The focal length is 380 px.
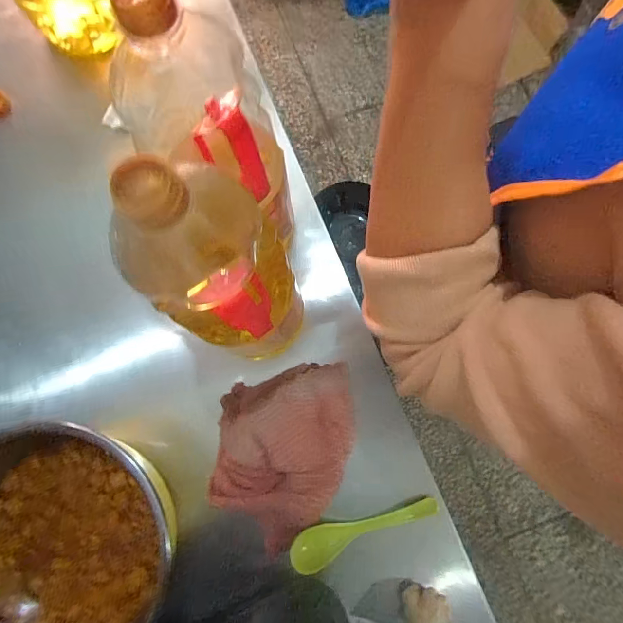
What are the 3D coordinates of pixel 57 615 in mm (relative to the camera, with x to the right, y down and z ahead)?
(-270, 326, 396)

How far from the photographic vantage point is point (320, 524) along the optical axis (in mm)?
417

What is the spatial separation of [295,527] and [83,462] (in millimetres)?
248

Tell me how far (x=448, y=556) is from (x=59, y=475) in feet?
1.546

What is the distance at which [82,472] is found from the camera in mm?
422

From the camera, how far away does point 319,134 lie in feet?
5.063

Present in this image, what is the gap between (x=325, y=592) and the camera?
0.399 metres

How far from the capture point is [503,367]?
195mm

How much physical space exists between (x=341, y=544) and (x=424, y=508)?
9.9cm

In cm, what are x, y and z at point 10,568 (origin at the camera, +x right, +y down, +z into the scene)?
(-32.5, 28.0, 40.6)

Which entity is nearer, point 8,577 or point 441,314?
point 441,314

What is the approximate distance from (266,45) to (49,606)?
196.4 centimetres

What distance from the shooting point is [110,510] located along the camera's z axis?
416 millimetres

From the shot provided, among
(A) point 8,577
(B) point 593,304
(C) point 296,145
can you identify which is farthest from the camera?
(C) point 296,145

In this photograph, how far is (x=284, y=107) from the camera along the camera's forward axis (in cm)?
159.0

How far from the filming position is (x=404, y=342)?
0.236 m

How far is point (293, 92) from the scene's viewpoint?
1.621m

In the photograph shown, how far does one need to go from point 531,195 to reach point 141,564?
1.592 ft

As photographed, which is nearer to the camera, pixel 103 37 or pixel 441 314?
pixel 441 314

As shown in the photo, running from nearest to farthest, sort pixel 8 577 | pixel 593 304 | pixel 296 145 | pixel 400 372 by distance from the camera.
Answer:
pixel 593 304, pixel 400 372, pixel 8 577, pixel 296 145

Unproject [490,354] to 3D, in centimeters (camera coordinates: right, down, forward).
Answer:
(9.9, 2.4, 20.2)

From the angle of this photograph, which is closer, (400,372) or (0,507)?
(400,372)

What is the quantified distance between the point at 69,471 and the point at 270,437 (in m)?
0.229
